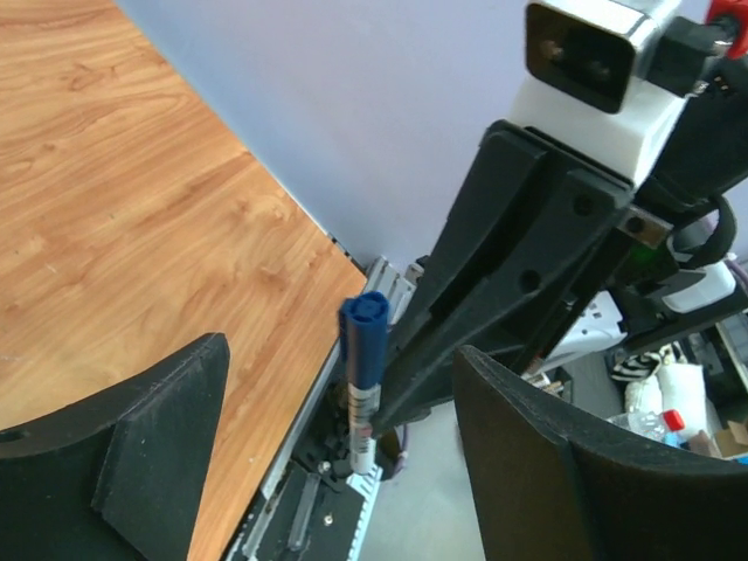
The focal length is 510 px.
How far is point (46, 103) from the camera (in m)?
0.51
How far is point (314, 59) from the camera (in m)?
0.70
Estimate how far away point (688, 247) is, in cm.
29.1
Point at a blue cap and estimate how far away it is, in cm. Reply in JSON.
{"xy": [362, 314], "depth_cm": 13.7}
